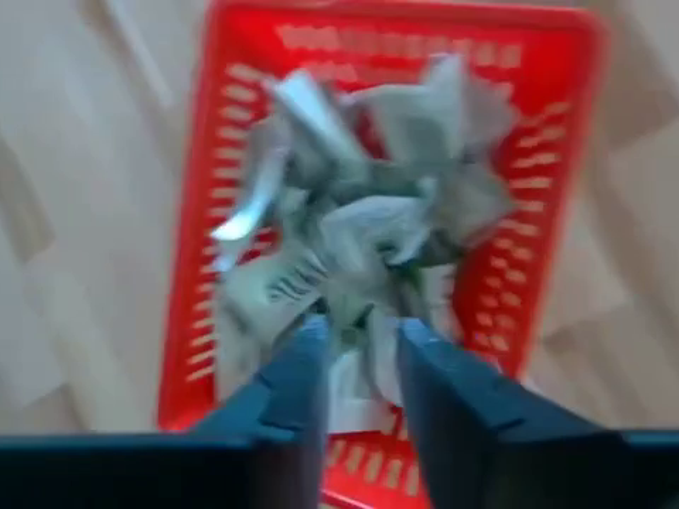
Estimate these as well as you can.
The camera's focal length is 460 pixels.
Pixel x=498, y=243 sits 15.7 cm from the camera.
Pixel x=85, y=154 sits 23.3 cm from the camera.
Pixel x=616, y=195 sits 16.8 cm from the camera.
